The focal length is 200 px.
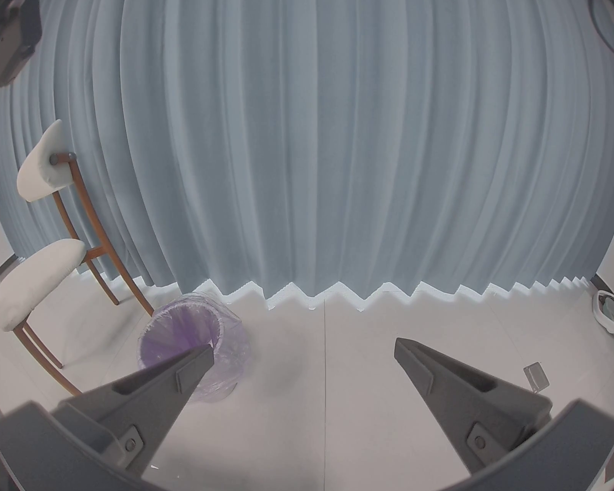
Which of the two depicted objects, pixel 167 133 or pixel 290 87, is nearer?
pixel 290 87

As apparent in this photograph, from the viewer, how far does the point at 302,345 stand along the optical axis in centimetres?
62.7

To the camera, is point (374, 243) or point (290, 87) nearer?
point (290, 87)

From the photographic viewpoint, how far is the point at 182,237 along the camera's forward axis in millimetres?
691

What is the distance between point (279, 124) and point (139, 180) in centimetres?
48.1

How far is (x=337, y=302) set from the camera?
0.775m

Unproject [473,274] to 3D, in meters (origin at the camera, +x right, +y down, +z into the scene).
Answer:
(0.702, 0.117, 0.673)

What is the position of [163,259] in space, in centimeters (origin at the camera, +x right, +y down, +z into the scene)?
(-63.0, 5.8, 75.0)

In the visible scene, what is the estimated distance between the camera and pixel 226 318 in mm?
428

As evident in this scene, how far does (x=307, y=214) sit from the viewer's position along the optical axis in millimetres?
589

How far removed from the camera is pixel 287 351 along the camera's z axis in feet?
1.988

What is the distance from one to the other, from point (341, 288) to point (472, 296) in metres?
0.601

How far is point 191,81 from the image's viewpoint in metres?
0.400

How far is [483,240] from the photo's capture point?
58.3 cm

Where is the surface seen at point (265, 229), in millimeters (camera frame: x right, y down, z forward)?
(-131, -50, 612)

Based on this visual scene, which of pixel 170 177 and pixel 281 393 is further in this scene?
pixel 170 177

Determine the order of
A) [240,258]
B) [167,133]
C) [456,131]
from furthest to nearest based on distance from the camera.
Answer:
1. [240,258]
2. [167,133]
3. [456,131]

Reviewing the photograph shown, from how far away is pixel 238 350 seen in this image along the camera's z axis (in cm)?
40.1

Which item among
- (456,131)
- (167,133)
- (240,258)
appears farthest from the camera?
(240,258)

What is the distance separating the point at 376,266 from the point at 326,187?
1.072ft

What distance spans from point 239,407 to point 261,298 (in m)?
0.432

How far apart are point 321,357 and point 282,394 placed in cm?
16.8

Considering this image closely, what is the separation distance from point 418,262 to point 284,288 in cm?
55.3
